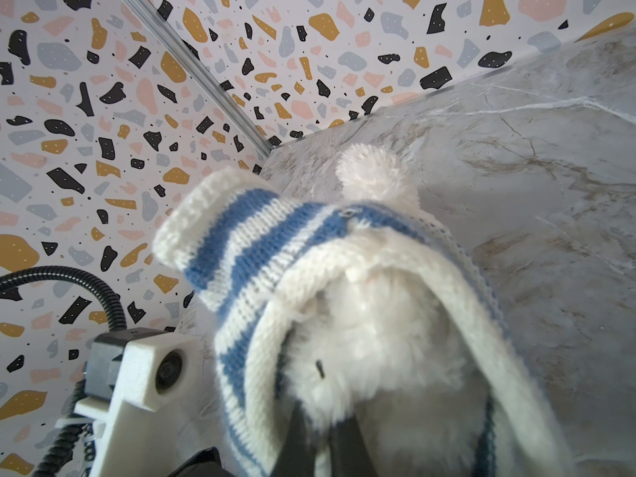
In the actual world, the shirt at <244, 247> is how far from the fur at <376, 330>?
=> 4.7 centimeters
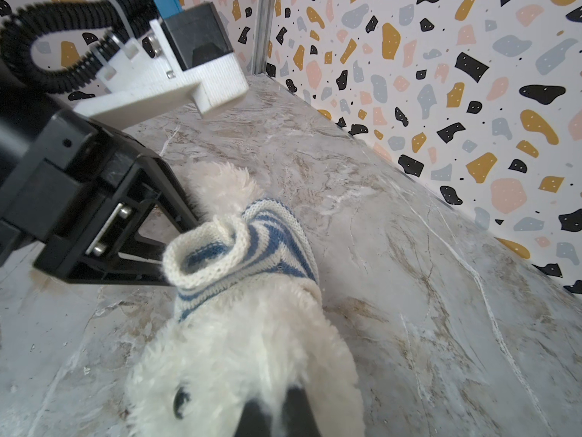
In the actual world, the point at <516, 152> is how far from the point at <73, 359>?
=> 67.6 centimeters
